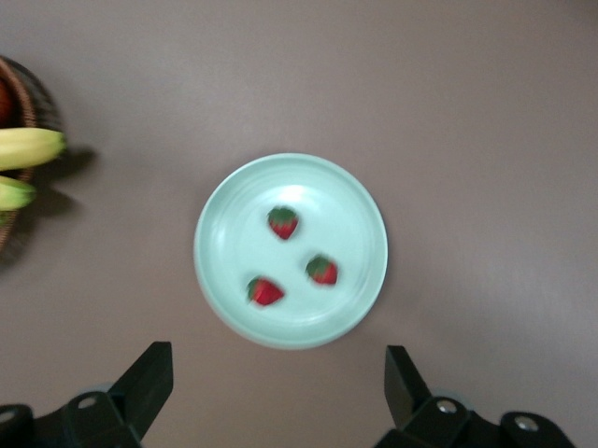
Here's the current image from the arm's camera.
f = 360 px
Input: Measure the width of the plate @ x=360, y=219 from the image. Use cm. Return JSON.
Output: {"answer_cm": 20.0}
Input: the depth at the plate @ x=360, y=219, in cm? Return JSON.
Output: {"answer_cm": 37.6}
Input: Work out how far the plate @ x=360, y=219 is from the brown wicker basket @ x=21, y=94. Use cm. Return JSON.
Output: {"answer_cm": 37.7}
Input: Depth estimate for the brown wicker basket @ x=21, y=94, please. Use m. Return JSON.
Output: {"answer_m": 0.376}
